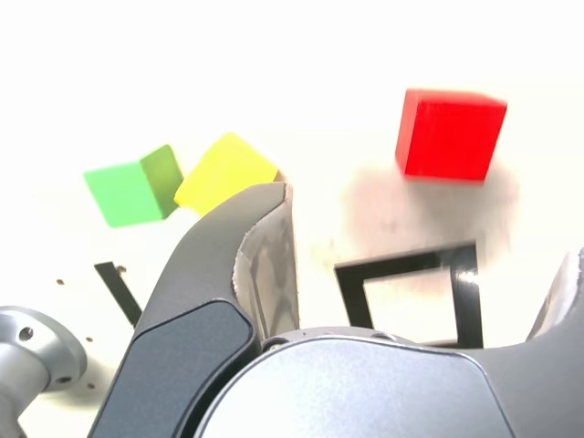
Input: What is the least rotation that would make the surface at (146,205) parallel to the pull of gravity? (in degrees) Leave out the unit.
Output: 88
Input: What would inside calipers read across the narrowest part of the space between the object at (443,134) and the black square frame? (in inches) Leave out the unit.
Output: 2.7
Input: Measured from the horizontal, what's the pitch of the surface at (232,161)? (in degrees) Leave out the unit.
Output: 60
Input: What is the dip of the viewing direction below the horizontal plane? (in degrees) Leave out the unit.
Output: 62
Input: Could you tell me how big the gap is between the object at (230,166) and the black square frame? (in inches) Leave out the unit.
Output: 3.4
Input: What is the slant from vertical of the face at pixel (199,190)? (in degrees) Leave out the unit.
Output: 87
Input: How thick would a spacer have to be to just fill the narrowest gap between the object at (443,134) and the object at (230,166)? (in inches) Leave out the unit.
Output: 2.7
